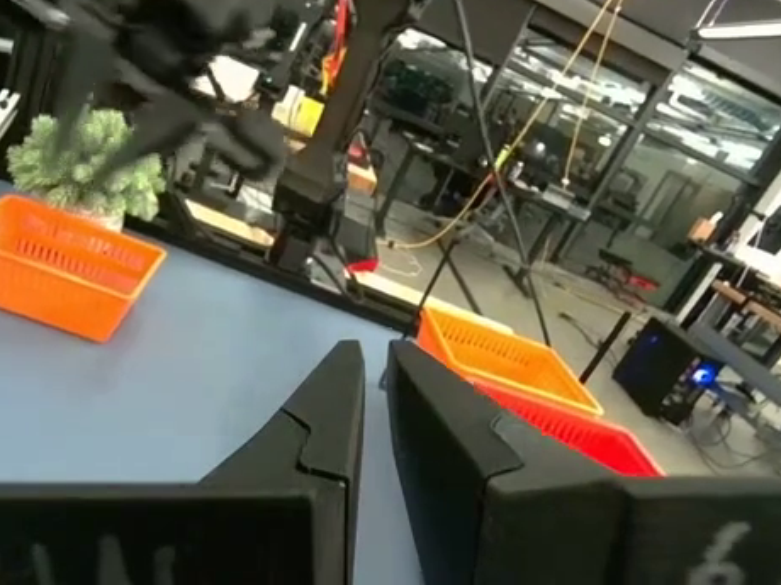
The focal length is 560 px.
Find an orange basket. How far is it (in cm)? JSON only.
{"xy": [498, 358], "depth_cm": 56.4}
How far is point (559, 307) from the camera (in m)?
4.10
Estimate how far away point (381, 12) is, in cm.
59.1
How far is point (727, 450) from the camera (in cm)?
302.3
